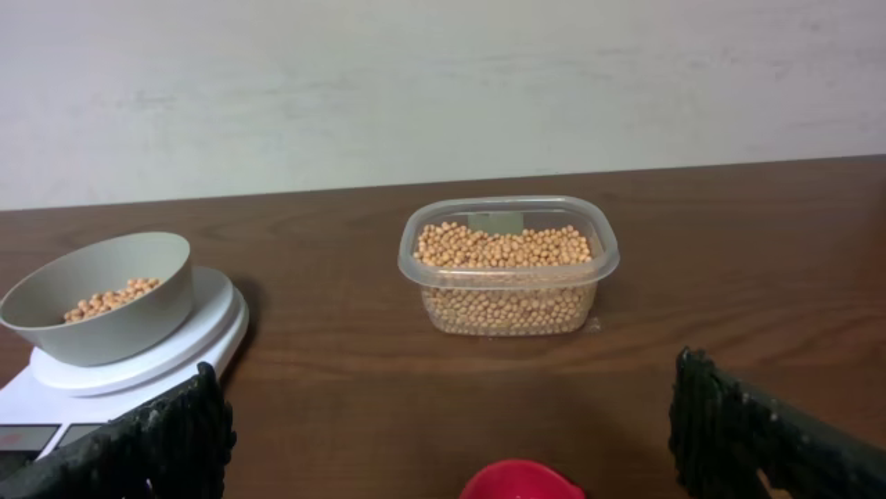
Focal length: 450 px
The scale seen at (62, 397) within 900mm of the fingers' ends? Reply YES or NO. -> YES
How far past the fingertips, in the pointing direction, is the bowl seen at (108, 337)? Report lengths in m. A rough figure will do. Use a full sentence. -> Measured along the approach axis, the fingertips are short of the bowl seen at (108, 337) by 0.16m.
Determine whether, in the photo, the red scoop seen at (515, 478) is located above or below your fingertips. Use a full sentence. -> In the photo, the red scoop seen at (515, 478) is below the fingertips.
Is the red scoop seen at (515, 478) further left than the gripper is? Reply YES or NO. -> NO
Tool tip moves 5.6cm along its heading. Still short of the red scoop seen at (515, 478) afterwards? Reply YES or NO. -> YES
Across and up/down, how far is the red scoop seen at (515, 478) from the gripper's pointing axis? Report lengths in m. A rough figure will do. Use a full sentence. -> The alignment correction needed for the red scoop seen at (515, 478) in the gripper's own frame is 0.04m right and 0.12m down.
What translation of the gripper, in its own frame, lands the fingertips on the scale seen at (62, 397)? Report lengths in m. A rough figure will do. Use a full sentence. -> In the gripper frame, the offset from the fingertips to the scale seen at (62, 397) is 0.26m left, 0.15m down and 0.16m forward.
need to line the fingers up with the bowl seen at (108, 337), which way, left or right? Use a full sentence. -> With the gripper as reference, the bowl seen at (108, 337) sits to the left.
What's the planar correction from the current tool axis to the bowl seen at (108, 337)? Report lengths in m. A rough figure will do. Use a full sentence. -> The in-plane displacement from the gripper axis to the bowl seen at (108, 337) amounts to 0.21m left and 0.10m down.
